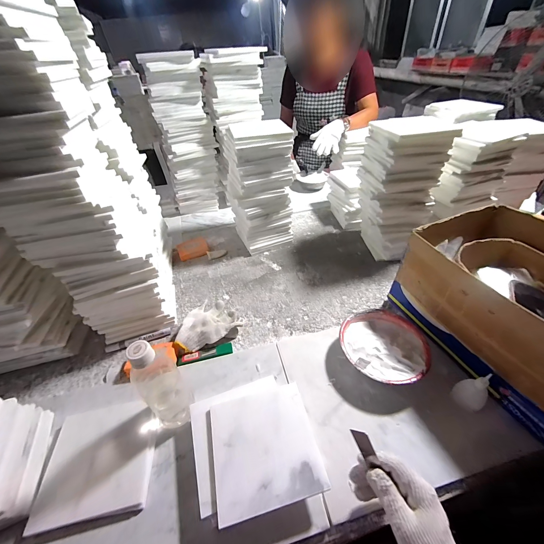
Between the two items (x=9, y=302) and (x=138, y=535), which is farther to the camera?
(x=9, y=302)

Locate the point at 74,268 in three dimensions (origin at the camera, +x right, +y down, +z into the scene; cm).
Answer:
(-35.9, -0.6, 46.9)

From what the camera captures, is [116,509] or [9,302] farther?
[9,302]

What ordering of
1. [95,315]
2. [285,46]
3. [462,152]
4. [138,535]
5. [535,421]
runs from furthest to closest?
1. [285,46]
2. [462,152]
3. [95,315]
4. [535,421]
5. [138,535]

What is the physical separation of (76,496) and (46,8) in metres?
0.677

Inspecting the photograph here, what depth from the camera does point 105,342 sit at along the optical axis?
0.598 m

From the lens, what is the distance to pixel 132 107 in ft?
5.086

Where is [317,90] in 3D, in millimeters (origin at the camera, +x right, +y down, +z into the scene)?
(225, -891, 1267)

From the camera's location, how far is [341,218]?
958 mm

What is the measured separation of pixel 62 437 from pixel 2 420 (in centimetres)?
8.9

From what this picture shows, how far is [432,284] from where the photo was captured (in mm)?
511

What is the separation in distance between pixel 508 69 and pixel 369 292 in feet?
7.786

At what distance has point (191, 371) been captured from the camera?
0.520 metres

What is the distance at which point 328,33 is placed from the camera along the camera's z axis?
3.729ft

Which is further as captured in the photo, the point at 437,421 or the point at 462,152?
the point at 462,152

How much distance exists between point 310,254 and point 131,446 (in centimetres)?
64.8

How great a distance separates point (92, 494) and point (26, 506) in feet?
0.344

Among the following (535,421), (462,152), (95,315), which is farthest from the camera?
(462,152)

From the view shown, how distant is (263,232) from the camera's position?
83.5 cm

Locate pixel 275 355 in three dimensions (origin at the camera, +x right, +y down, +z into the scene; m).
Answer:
(0.008, 0.181, 0.557)

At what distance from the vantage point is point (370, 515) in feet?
1.215

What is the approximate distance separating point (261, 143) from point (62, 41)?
39.2cm

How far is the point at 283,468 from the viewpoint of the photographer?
368mm
